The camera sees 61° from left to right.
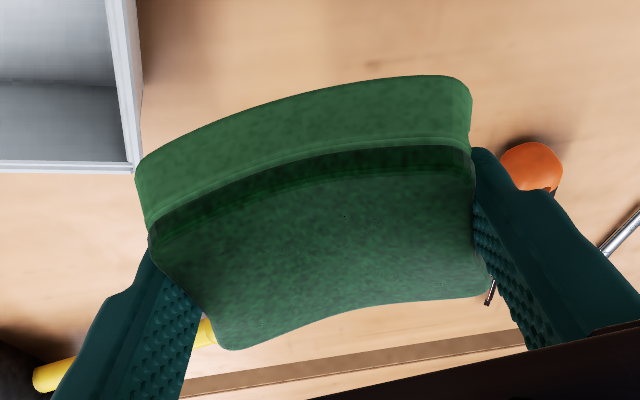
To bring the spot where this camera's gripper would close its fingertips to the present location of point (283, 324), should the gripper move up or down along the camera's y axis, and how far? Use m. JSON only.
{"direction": "down", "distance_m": 0.033}

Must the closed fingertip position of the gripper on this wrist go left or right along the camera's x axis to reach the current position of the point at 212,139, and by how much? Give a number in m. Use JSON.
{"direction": "left", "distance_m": 0.028}

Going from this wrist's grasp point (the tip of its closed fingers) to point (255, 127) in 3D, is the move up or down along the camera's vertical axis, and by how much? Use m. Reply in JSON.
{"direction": "up", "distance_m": 0.023}

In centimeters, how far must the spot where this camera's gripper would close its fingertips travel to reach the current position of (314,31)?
11.3

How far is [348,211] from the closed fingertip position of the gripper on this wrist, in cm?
2.4

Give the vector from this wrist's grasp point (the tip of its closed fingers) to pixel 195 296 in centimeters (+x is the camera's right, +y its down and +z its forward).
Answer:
(-3.3, 1.9, -1.6)

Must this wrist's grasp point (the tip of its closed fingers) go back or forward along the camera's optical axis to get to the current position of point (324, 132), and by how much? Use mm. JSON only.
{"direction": "back", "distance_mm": 24}

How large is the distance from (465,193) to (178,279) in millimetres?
70

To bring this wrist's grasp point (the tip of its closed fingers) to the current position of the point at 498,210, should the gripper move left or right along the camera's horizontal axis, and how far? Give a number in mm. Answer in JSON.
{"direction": "right", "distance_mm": 36}

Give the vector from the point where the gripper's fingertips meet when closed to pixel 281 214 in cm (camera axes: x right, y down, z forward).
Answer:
(-1.0, -0.2, -2.5)

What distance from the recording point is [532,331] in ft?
0.312

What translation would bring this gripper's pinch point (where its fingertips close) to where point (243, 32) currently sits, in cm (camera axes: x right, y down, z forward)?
(-3.4, -7.7, 7.7)

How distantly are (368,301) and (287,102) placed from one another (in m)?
0.067

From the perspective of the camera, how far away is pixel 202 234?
0.123m

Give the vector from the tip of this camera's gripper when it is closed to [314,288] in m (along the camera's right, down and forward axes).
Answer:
(-0.003, 0.020, 0.003)

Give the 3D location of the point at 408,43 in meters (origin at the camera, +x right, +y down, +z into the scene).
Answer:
(0.040, -0.071, 0.246)

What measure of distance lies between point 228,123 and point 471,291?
8.5 centimetres

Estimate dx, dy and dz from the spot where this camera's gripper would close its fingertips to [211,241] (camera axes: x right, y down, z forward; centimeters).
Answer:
(-2.6, 0.4, -2.7)

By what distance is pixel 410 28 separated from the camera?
9.43 inches

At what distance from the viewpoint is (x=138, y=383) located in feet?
0.343
